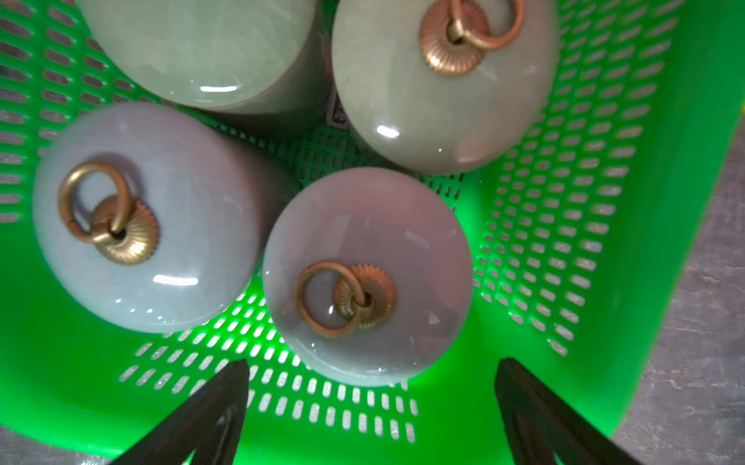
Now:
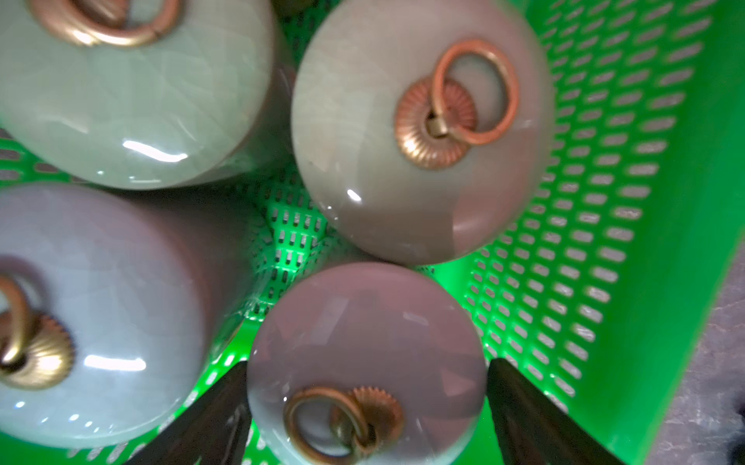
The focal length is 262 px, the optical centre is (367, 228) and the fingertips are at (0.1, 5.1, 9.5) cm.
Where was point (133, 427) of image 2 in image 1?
[199, 317]
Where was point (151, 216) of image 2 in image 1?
[216, 132]
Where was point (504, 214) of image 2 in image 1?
[511, 129]
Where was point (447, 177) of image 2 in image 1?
[463, 84]
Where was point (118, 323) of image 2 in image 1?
[192, 214]
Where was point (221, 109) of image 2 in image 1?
[277, 34]
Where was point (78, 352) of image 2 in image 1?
[162, 234]
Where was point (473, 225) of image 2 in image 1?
[484, 136]
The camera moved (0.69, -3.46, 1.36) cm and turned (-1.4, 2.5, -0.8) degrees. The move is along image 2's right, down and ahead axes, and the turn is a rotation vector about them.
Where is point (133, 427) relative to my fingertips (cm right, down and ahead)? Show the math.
Match in image 1: (199, 317)
Lens distortion: small
Corrected for the turn = (199, 317) rotated by (1.4, -2.5, 0.8) degrees = (183, 310)
Disparity in y = 310 - 427 = -117 px
Pixels from centre = 310 - 228 = 82 px
Depth = (focal length × move down - pixels from centre × move ahead) / disparity = (262 × (-3.46) - 82 × 1.36) / (-117) = (-906.52 - 111.52) / (-117) = -1018.04 / (-117) = 8.7 cm
Right of the camera ≈ -7.8 cm
Down from the camera ≈ 6.2 cm
From the fingertips = (right, down, depth) - fingertips = (-7.8, 6.2, 8.7) - (0.1, 5.1, 9.5) = (-7.9, 1.1, -0.8) cm
Between the fingers? no
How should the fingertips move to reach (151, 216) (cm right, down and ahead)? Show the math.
Match in image 1: (216, 132)
Lens distortion: small
Corrected for the turn = (216, 132) rotated by (1.4, -2.5, 0.8) degrees = (200, 120)
Disparity in y = 120 - 216 = -96 px
Pixels from centre = 120 - 228 = -108 px
Depth = (focal length × move down - pixels from centre × move ahead) / disparity = (262 × (-3.46) - (-108) × 1.36) / (-96) = (-906.52 - (-146.88)) / (-96) = -759.64 / (-96) = 7.9 cm
Right of the camera = (x - centre x) × depth / focal length = (151 - 367) × 7.9 / 262 = -6.5 cm
Down from the camera = (y - centre y) × depth / focal length = (216 - 228) × 7.9 / 262 = -0.4 cm
From the fingertips = (right, down, depth) - fingertips = (-6.5, -0.4, 7.9) - (0.1, 5.1, 9.5) = (-6.6, -5.5, -1.6) cm
Between the fingers? no
